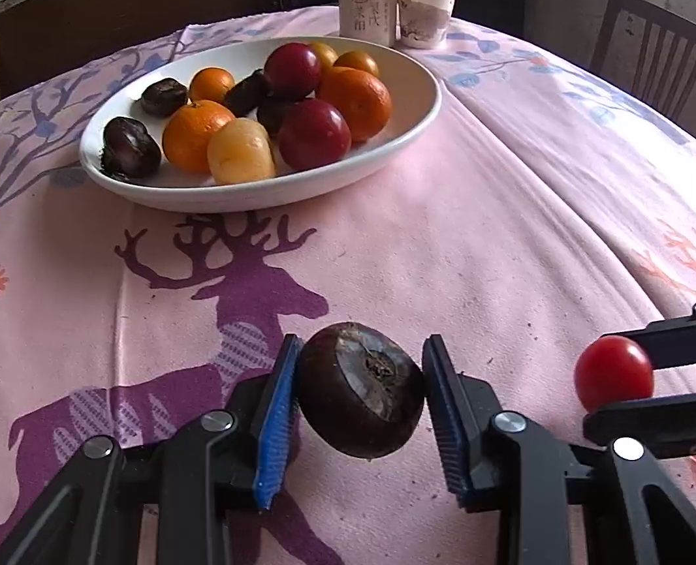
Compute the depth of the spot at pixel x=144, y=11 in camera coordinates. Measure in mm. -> approximately 806 mm
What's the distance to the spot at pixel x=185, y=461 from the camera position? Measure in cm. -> approximately 6.8 cm
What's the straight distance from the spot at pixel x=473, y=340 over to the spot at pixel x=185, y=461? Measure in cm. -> approximately 12.5 cm
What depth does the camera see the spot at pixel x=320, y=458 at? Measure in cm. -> approximately 13.2 cm
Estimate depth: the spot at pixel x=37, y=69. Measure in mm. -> approximately 744 mm
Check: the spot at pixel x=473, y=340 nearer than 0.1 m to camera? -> no
